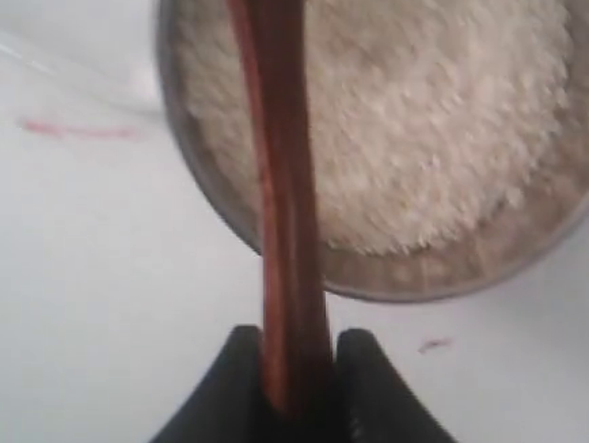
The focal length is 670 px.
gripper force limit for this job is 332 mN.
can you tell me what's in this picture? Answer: a gripper is holding a reddish-brown, wooden-looking utensil over a round container of rice-like white grains.
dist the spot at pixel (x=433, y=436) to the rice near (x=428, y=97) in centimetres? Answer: 14.4
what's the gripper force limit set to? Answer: the gripper force limit is 332 mN.
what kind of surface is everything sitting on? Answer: it's a plain white surface with a few reddish marks on it.
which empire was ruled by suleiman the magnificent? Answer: the ottoman empire
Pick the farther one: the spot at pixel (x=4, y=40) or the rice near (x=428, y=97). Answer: spot at pixel (x=4, y=40)
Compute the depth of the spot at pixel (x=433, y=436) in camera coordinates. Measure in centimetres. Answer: 8.3
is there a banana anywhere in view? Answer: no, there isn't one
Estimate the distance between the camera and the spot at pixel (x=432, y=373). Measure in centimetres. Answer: 27.1
